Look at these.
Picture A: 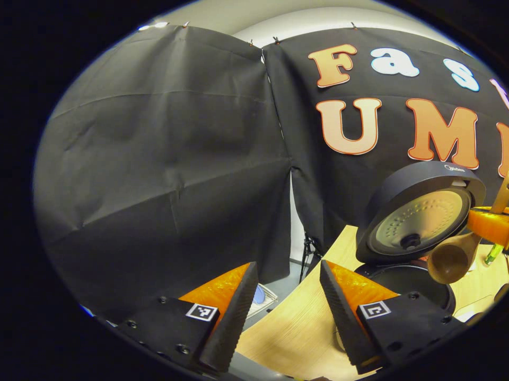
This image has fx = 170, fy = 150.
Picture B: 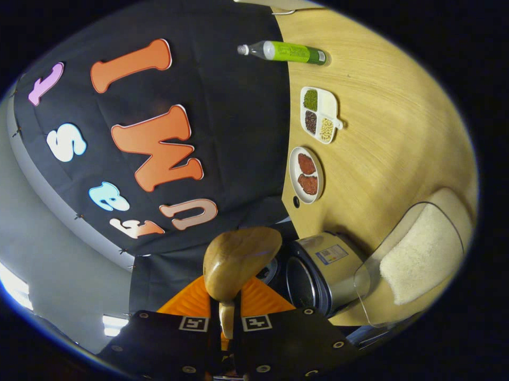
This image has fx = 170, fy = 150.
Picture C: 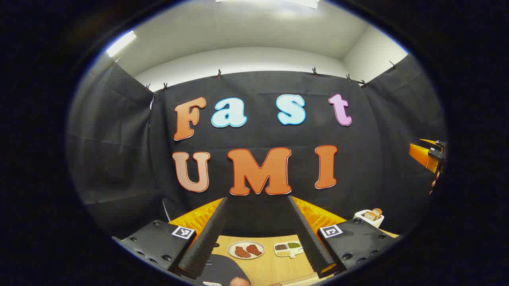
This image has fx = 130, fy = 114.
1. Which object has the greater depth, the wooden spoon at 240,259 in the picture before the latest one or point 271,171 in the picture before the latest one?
point 271,171 in the picture before the latest one
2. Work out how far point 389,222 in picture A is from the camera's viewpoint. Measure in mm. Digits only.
187
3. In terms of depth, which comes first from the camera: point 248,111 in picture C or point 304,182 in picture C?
point 304,182 in picture C
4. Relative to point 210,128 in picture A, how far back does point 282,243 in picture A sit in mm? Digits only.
492
